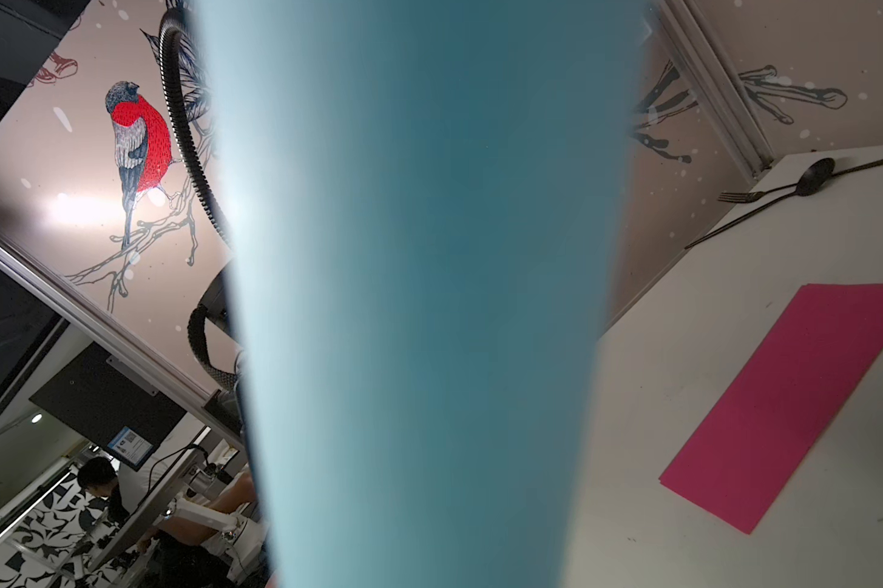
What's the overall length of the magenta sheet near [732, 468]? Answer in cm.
29.7 centimetres
